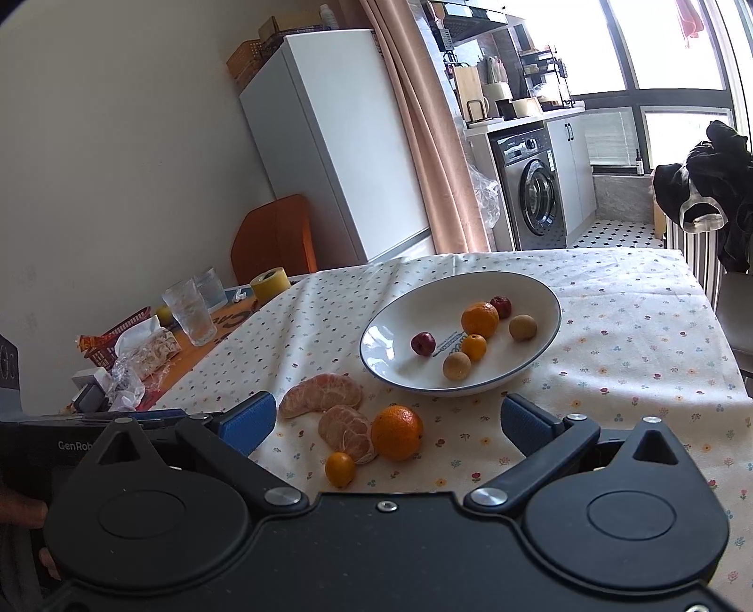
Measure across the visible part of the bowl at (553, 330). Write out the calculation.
Physical size ≈ 19.9 cm
Edges: (361, 361), (560, 309)
Apparent size = √((560 - 361)² + (361 - 309)²) = 206 px
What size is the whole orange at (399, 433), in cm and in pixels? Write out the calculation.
Physical size ≈ 3.9 cm
Edges: (371, 428), (421, 438)
Apparent size = √((421 - 371)² + (438 - 428)²) = 51 px
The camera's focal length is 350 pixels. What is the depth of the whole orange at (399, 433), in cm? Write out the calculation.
Depth = focal length × physical size / apparent size = 350 × 3.9 / 51 = 26.8 cm
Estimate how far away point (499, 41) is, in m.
2.136
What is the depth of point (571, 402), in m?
0.250
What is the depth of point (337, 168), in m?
1.078
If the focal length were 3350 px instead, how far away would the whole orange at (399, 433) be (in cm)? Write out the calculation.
Depth = focal length × physical size / apparent size = 3350 × 3.9 / 51 = 256.2 cm
